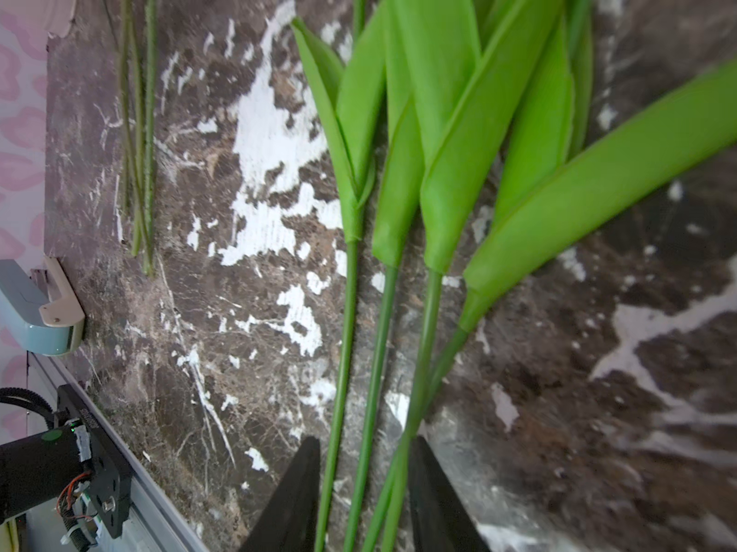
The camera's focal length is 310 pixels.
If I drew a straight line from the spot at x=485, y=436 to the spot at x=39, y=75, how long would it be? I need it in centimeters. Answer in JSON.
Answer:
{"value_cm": 72.9}
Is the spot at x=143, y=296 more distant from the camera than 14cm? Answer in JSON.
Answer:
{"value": true}
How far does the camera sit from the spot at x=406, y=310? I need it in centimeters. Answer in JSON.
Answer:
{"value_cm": 12.8}
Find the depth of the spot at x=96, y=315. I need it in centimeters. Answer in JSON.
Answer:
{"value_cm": 32.9}
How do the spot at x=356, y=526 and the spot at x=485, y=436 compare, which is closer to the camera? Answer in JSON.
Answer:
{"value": "spot at x=485, y=436"}
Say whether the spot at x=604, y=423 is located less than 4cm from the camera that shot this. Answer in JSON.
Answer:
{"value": false}
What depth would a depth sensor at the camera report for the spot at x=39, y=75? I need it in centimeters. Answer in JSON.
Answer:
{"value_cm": 45.9}
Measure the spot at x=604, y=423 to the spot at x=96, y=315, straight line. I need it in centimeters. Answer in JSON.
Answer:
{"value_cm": 43.7}
